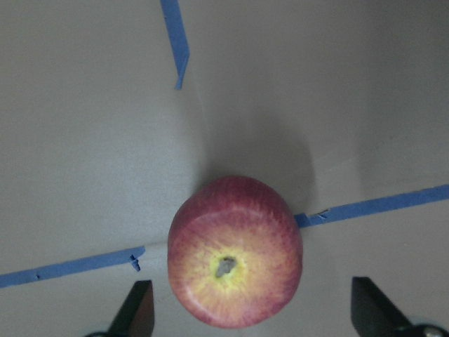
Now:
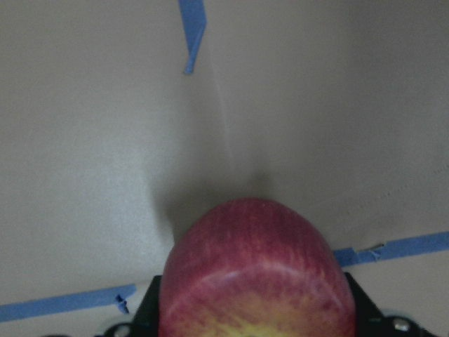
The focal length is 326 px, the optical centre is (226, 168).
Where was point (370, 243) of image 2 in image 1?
[318, 209]
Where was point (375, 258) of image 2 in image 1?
[322, 221]
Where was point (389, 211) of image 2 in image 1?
[329, 184]
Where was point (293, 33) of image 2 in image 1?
[251, 58]
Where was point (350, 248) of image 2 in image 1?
[303, 213]
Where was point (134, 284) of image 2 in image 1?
[143, 246]
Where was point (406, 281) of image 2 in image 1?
[348, 238]
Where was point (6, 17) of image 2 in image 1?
[48, 53]
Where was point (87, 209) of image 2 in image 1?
[108, 190]
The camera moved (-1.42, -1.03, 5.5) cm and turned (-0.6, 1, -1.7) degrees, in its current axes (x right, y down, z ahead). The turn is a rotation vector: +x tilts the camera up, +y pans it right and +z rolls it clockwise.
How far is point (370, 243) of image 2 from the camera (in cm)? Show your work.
In image 1: (318, 209)
Lens distortion: small
Without the rotation = (318, 209) rotated by (0.6, -1, 1.7) degrees = (311, 208)
Shift in x = 311 - 370 = -59 px
Pixels from centre = 311 - 226 = 85 px
Depth = (focal length × move right - pixels from centre × move ahead) / shift = (326 × (-1.42) - 85 × 5.5) / (-59) = (-462.92 - 467.5) / (-59) = -930.42 / (-59) = 15.8 cm
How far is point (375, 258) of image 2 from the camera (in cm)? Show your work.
In image 1: (322, 221)
Lens distortion: small
Without the rotation = (322, 221) rotated by (0.6, -1, 1.7) degrees = (314, 220)
Shift in x = 314 - 375 = -61 px
Pixels from centre = 314 - 226 = 88 px
Depth = (focal length × move right - pixels from centre × move ahead) / shift = (326 × (-1.42) - 88 × 5.5) / (-61) = (-462.92 - 484) / (-61) = -946.92 / (-61) = 15.5 cm
